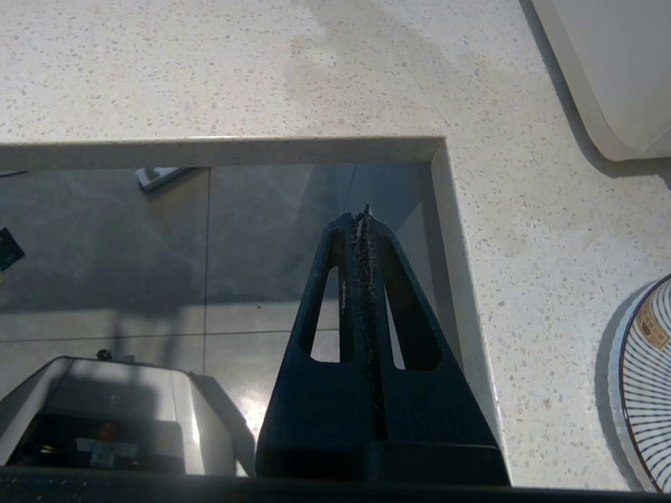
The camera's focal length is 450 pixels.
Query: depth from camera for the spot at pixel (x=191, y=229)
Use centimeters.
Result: 121.3 centimeters.
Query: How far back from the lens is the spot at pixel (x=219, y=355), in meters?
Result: 1.103 meters.
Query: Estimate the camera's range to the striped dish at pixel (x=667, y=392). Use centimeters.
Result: 29.4 centimeters.
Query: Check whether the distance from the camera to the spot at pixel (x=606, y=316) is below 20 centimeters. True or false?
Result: False.
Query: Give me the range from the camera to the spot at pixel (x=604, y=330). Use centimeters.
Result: 31.5 centimeters.
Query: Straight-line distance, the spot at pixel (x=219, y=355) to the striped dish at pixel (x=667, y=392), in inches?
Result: 37.9 inches.
